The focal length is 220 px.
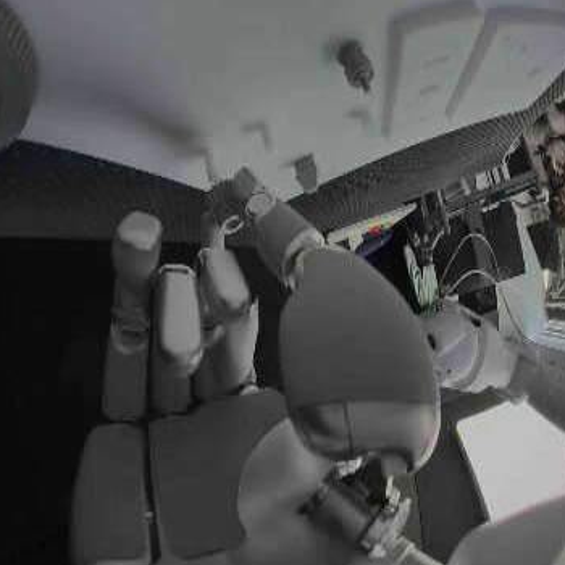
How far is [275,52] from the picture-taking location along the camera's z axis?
0.241 feet

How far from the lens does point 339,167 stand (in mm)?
217

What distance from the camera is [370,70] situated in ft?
0.254

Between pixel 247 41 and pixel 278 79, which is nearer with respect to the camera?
pixel 247 41

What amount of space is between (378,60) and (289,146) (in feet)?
0.271

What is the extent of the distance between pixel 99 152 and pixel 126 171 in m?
0.030

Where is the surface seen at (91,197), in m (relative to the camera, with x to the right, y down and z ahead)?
(-0.141, -0.049, 0.115)

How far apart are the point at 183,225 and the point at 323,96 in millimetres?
202

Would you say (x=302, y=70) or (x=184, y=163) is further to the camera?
(x=184, y=163)

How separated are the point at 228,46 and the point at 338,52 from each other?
53mm

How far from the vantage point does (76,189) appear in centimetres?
9.8

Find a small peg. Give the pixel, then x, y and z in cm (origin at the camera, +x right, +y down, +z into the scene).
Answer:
(355,62), at (3.6, -7.9, 7.6)

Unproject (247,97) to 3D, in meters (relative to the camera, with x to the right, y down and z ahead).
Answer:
(-0.016, -0.077, 0.095)

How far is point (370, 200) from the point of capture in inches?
16.62

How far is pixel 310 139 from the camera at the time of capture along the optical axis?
0.153 m

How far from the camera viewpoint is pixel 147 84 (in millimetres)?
64

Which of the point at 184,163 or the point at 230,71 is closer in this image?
the point at 230,71

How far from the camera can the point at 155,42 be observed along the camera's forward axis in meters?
0.050
